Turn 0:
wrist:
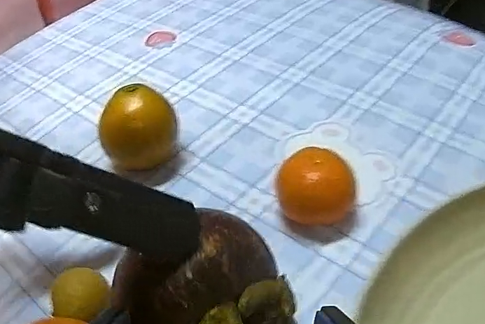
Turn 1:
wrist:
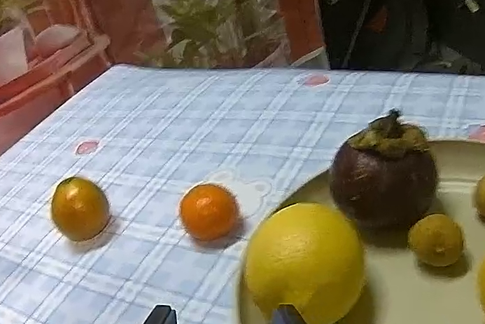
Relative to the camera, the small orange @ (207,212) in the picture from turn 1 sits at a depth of 0.314 m.
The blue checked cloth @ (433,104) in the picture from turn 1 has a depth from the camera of 0.376 m.
